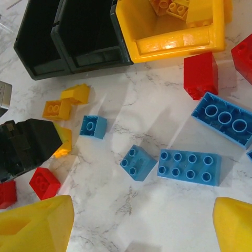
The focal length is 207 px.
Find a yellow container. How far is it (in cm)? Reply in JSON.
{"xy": [173, 39], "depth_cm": 24.1}
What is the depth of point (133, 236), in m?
0.246
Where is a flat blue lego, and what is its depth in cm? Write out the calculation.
Position in the image: (189, 167)
Edges: (158, 162), (220, 170)
Span in pixels = √((220 - 158)² + (170 - 162)²) = 63 px
Actual span ≈ 6.5 cm
Depth = focal length · actual span / span in pixels = 207 · 6.5 / 63 = 21.4 cm
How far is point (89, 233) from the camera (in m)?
0.279
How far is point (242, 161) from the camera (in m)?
0.207
